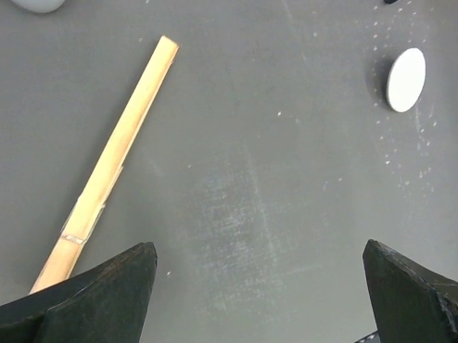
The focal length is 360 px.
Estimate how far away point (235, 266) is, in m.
0.25
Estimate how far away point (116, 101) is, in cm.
22.7
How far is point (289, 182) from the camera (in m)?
0.28
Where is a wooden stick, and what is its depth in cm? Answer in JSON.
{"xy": [89, 206], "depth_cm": 20.2}
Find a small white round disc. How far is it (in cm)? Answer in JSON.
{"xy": [409, 69], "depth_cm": 31.2}
